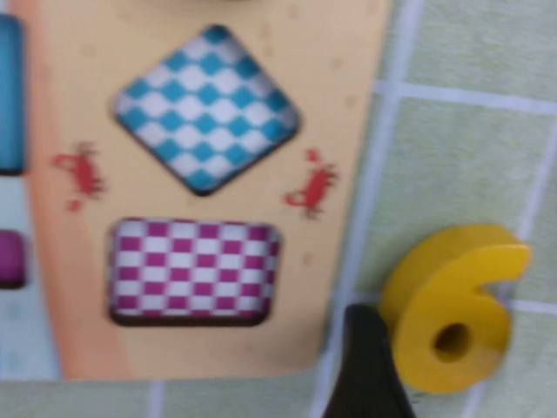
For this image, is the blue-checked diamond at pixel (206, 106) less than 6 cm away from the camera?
No.
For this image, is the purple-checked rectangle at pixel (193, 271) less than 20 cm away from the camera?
Yes.
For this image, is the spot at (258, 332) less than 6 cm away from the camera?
No.
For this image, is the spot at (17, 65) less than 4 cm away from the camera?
No.
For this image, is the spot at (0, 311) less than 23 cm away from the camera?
Yes.
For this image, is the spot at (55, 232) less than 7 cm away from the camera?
No.
